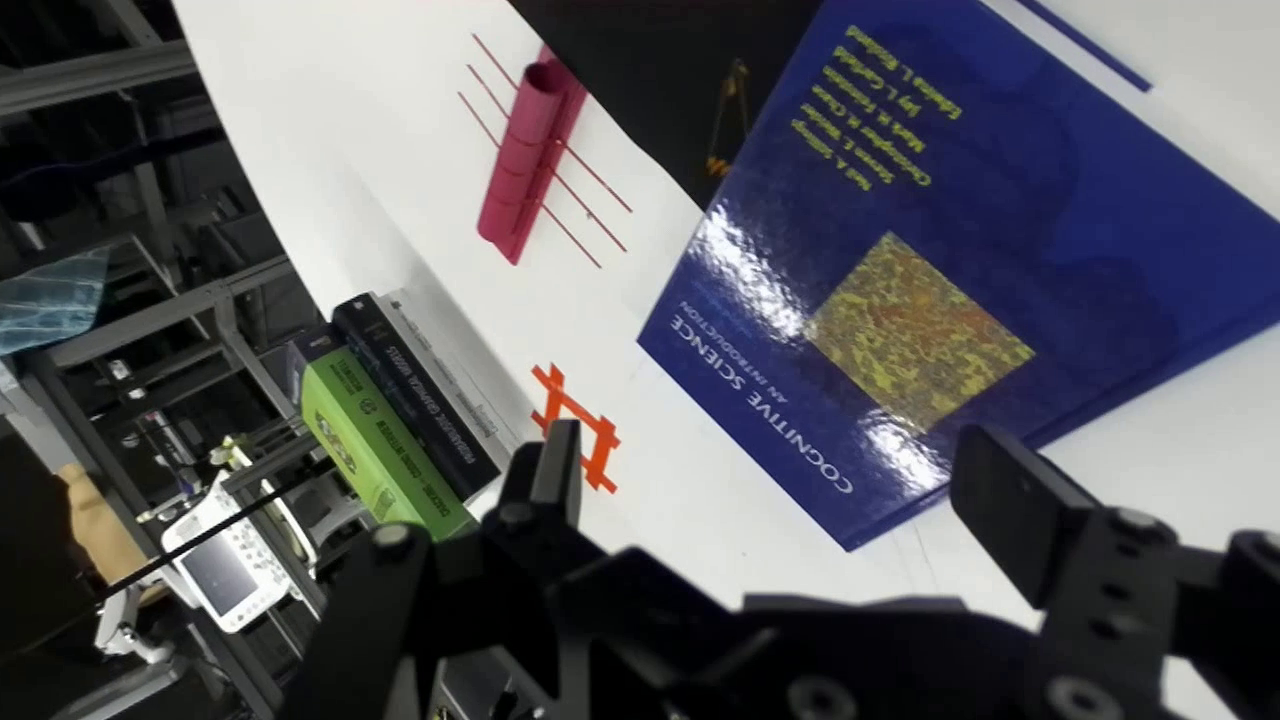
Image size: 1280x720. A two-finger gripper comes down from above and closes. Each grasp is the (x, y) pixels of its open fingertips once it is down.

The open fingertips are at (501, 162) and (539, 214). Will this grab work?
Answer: Yes

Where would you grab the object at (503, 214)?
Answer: [[491, 156], [548, 218]]

